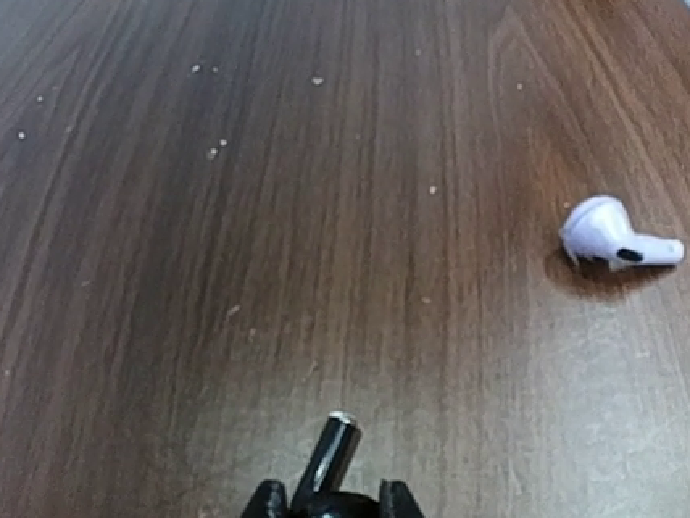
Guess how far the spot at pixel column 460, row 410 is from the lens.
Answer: I'd say 11.0 centimetres.
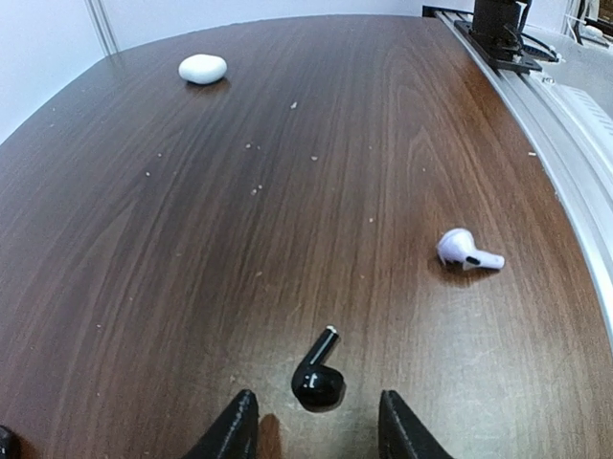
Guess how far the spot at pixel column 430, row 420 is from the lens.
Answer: I'd say 9.8 centimetres.
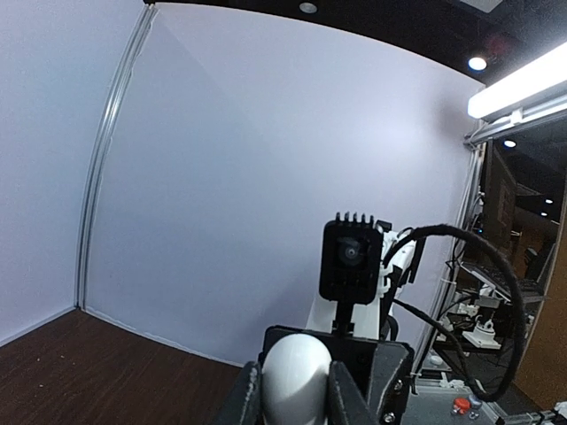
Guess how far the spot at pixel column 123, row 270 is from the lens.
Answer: I'd say 75.0 centimetres.
